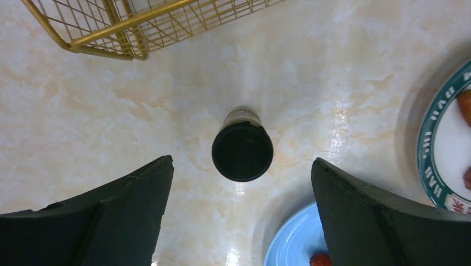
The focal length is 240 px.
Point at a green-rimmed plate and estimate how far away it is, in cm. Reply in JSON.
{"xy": [444, 147], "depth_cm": 24.8}
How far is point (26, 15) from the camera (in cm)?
24.0
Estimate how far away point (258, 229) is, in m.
0.285
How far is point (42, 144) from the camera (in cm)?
27.0
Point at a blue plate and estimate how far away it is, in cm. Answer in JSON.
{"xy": [298, 242], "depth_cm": 27.8}
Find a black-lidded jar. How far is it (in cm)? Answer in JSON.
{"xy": [242, 146], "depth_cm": 15.5}
